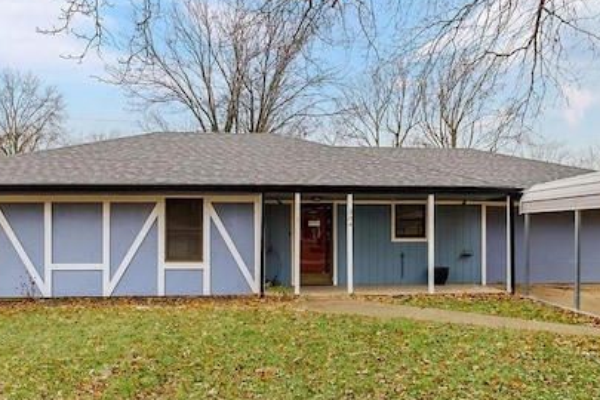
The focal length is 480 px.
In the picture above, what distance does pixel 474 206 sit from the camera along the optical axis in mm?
12306

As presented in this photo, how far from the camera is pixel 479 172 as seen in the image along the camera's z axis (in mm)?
12719

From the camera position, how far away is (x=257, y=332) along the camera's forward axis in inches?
271

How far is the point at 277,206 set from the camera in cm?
1181

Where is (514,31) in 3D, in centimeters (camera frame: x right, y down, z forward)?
(222, -173, 521)

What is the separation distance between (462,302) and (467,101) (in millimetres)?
5284

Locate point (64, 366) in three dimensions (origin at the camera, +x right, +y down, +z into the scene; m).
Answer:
(-2.67, 1.89, 5.31)

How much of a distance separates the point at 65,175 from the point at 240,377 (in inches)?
270

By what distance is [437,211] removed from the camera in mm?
12293

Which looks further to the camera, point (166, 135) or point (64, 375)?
point (166, 135)

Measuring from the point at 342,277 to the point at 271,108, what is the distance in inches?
559

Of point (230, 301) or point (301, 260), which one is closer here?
point (230, 301)

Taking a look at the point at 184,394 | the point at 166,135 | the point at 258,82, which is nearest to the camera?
the point at 184,394

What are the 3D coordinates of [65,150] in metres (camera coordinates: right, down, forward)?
(-5.81, -1.22, 11.91)

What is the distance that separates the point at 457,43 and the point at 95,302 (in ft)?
26.4

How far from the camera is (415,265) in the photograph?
39.7 ft

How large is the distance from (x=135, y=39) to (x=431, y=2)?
2.93 m

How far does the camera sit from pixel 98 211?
10.1 metres

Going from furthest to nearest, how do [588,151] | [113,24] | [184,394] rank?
[588,151]
[184,394]
[113,24]

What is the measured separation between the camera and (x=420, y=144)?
25.9 m

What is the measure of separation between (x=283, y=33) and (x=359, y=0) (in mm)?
805

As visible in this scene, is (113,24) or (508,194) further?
(508,194)

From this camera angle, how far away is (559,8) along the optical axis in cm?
501
